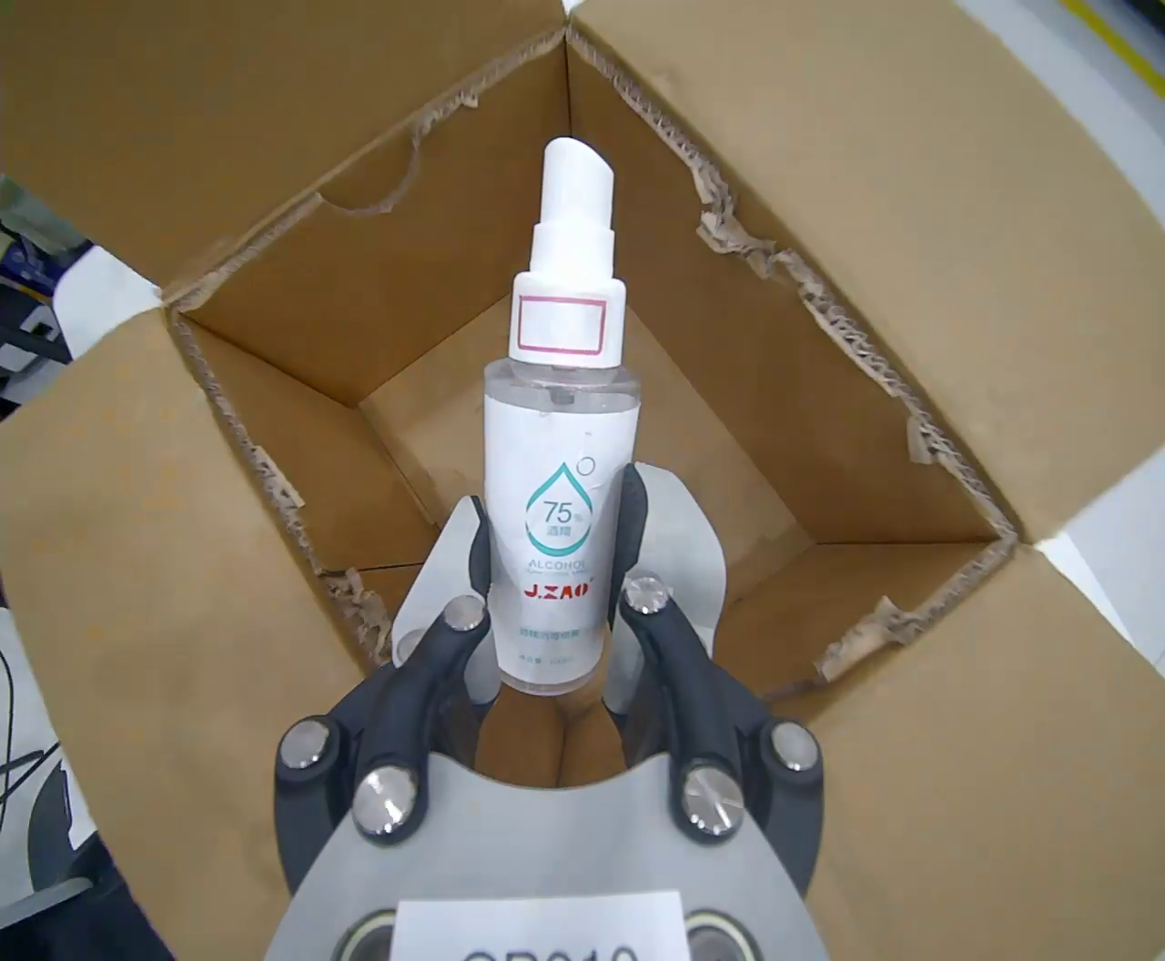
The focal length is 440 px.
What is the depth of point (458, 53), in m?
0.181
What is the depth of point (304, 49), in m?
0.153
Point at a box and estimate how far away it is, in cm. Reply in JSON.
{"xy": [896, 338], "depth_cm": 17.4}
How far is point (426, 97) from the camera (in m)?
0.190
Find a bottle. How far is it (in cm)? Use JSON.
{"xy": [564, 399], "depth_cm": 10.0}
